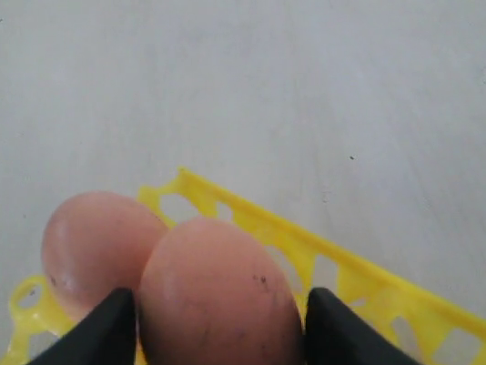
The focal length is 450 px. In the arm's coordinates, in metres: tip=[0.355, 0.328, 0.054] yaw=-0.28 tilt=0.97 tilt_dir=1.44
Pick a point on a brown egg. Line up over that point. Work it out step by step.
Brown egg: at (220, 327)
Spot straight below the gripper: (224, 318)
Offset right in the image: about 0.003 m
Offset up in the image: about -0.010 m
Image right, in the arm's axes = (cos(yaw), sin(yaw)) = (cos(-0.28), sin(-0.28)) = (0.961, -0.276)
Image up, in the arm's axes = (-sin(yaw), cos(yaw)) = (0.276, 0.961)
Move = offset right * image right + offset up * image up = 0.003 * (0.961, -0.276) + (-0.010) * (0.276, 0.961) = (0.000, -0.010) m
New position = tip + move = (0.355, 0.328) + (0.000, -0.010) = (0.355, 0.318) m
Length of the move = sqrt(0.000^2 + (-0.010)^2) = 0.010 m
Lined up before the move (within 0.02 m)? 0.010 < 0.02, so yes
